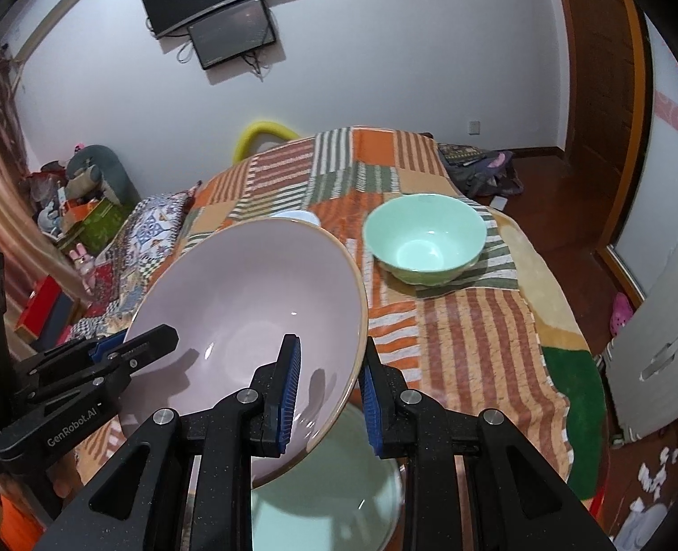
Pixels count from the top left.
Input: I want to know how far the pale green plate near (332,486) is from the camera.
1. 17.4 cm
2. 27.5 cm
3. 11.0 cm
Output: 1
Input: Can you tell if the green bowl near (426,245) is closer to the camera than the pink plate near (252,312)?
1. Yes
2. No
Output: 2
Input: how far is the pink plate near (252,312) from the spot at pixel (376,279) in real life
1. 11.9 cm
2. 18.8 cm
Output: 2
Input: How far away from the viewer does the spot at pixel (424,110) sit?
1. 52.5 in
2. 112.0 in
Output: 1
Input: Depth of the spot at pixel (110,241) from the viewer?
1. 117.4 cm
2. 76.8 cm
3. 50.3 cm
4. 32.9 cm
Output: 1
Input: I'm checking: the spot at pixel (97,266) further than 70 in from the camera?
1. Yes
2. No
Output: 2
